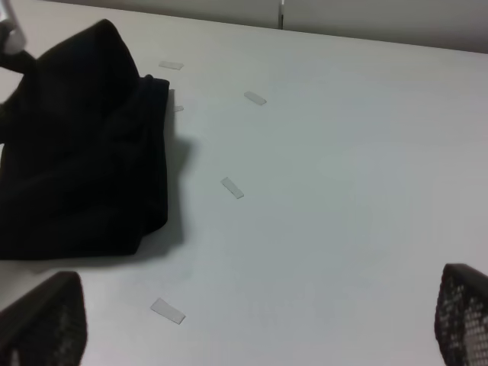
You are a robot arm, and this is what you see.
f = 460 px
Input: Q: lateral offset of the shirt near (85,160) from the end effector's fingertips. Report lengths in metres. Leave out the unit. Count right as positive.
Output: -0.14
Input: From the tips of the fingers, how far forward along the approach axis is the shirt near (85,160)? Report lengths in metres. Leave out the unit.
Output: 0.28
